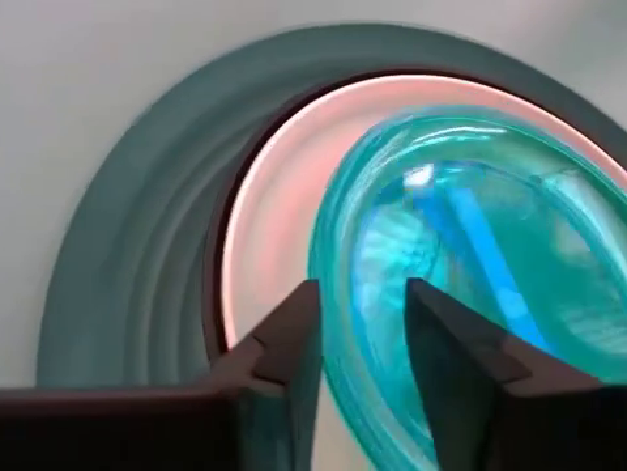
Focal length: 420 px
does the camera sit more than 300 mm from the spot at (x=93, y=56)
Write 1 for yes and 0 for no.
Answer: 0
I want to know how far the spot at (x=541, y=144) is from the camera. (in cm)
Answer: 16.9 cm
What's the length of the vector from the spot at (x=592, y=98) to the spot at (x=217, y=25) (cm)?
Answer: 22.5 cm
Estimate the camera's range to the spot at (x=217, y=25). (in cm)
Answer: 21.1 cm
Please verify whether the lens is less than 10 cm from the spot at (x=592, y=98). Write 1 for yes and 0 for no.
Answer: 0
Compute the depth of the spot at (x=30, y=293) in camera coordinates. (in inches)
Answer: 5.5 in
